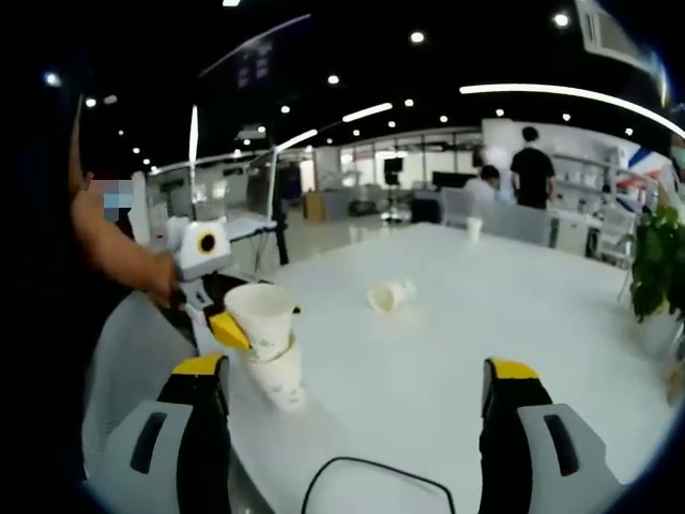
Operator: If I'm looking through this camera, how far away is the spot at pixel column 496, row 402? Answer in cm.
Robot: Its depth is about 6.5 cm.
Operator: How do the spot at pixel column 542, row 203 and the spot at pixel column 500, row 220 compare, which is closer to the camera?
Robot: That's the spot at pixel column 500, row 220.
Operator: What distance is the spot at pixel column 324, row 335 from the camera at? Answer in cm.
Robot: I'd say 39.9 cm.
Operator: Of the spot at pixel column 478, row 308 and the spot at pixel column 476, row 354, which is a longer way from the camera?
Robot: Probably the spot at pixel column 478, row 308.
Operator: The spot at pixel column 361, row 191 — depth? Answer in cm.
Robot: I'd say 581.9 cm.
